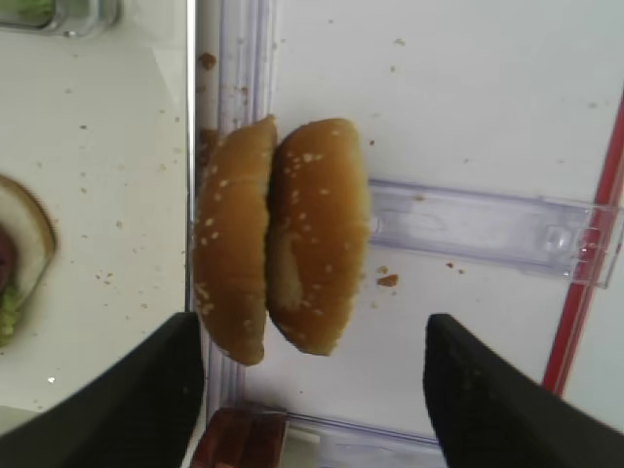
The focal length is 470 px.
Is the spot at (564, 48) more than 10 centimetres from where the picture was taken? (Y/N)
Y
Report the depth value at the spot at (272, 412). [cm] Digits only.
25.9
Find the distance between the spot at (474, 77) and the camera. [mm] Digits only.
208
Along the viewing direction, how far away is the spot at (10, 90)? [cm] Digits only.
23.0
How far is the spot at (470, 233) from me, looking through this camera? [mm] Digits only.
228
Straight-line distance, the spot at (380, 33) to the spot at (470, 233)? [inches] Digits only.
4.0
